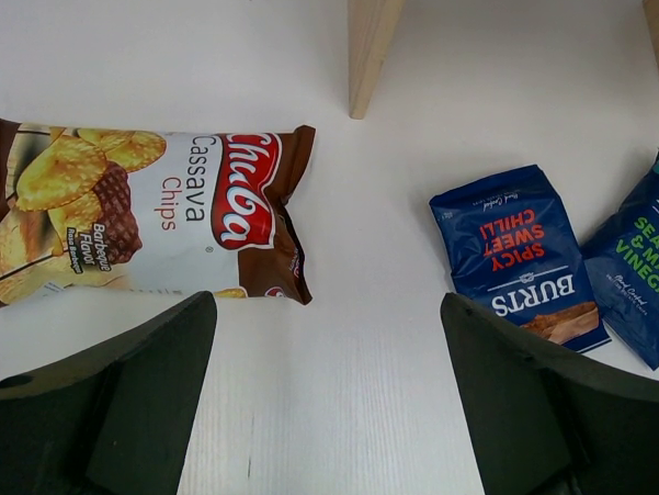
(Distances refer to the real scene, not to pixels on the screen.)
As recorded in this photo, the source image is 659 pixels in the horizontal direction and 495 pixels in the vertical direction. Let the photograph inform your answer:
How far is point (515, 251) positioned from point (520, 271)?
0.74 inches

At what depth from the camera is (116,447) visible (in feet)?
0.271

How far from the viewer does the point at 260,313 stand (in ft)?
1.262

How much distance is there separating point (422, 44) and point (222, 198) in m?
0.315

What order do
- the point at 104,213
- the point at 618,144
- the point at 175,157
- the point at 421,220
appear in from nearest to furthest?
the point at 104,213 < the point at 175,157 < the point at 421,220 < the point at 618,144

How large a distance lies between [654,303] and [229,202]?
40.7 cm

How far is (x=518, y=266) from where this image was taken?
393 millimetres

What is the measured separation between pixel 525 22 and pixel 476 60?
9.2 centimetres

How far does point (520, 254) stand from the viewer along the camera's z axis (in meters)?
0.395

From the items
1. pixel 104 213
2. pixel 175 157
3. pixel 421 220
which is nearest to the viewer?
pixel 104 213

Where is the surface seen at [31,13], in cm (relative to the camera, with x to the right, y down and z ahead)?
(-30.5, -23.9, 43.9)

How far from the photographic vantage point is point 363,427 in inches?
14.51

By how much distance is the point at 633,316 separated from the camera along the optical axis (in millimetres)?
403

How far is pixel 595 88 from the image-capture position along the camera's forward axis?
49.2 centimetres

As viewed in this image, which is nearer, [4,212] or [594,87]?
[4,212]

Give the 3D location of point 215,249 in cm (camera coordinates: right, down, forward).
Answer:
(-8.6, 0.2, 32.4)

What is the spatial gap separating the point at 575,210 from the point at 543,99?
0.442ft

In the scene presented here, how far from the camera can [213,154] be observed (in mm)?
335

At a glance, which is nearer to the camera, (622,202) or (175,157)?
(175,157)

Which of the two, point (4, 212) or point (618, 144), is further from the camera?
point (618, 144)

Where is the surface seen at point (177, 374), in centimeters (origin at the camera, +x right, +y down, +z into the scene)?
(-4.0, 3.4, 11.3)

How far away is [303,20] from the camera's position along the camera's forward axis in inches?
18.59

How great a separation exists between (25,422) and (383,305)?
353 mm
